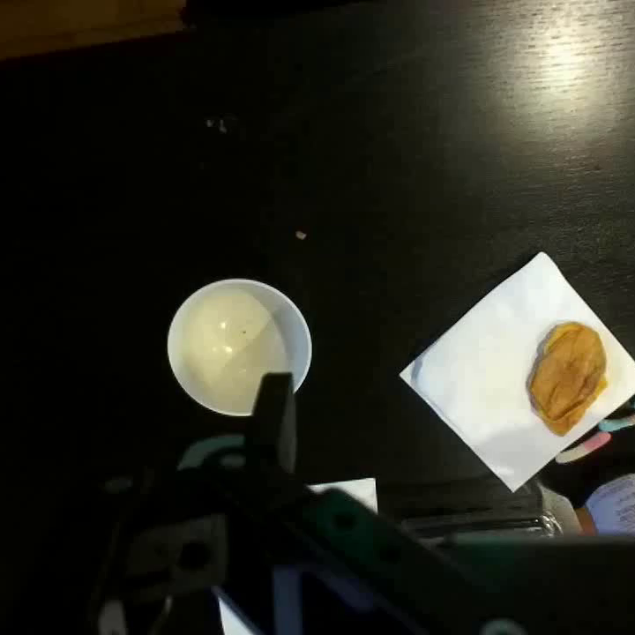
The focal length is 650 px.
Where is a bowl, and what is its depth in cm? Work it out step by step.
Position in the image: (241, 340)
Opposite edges: (176, 376), (301, 312)
Apparent span = sqrt((301 - 176)**2 + (376 - 312)**2) = 140 px
Real span ~ 12.0 cm
Depth = focal length * real span / apparent span = 650 * 12.0 / 140 = 55.7 cm
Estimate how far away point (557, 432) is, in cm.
60.9
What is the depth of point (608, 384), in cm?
60.3
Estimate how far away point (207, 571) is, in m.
0.115
